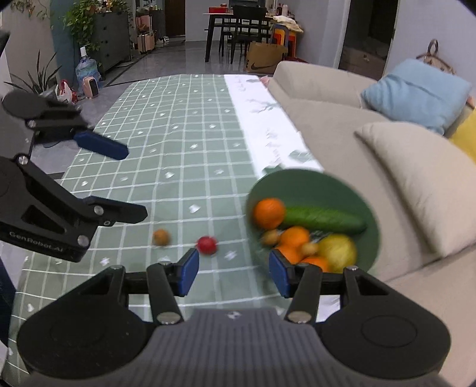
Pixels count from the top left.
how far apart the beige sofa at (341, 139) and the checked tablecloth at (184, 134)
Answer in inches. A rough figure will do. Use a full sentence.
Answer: The distance separating the beige sofa at (341, 139) and the checked tablecloth at (184, 134) is roughly 17in.
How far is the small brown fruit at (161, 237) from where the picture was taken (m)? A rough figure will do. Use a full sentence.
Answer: The small brown fruit at (161, 237) appears at a camera distance of 0.31m.
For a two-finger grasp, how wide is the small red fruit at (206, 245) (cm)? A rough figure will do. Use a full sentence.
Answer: The small red fruit at (206, 245) measures 3cm across.
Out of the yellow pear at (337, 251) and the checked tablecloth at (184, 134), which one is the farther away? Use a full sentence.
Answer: Ranking the yellow pear at (337, 251) and the checked tablecloth at (184, 134) by depth, the farther comes out as the checked tablecloth.
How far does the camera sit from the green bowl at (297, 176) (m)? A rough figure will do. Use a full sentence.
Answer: From where the picture was taken, the green bowl at (297, 176) is about 0.34m away.
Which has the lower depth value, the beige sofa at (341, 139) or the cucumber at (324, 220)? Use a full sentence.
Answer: Comparing how far the beige sofa at (341, 139) and the cucumber at (324, 220) are from the camera, the nearer is the cucumber.
